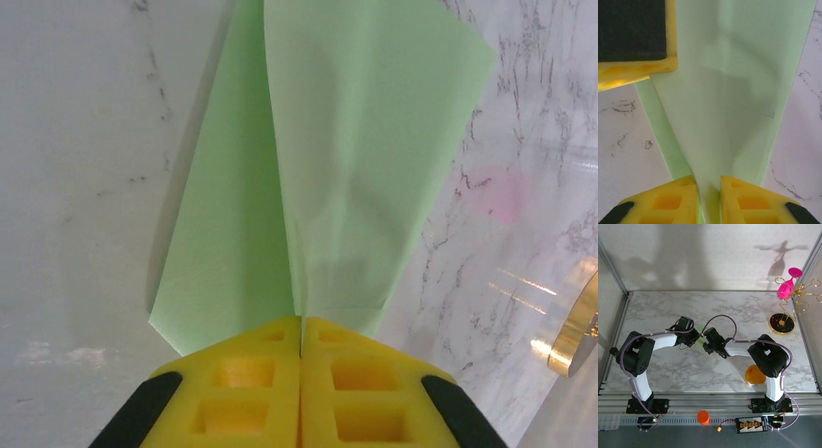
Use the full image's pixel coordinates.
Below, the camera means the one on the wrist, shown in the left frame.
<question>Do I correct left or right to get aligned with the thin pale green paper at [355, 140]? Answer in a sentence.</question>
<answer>To reach the thin pale green paper at [355, 140], the hand has to go right.</answer>
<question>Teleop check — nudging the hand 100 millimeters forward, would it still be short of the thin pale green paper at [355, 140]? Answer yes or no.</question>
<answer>no</answer>
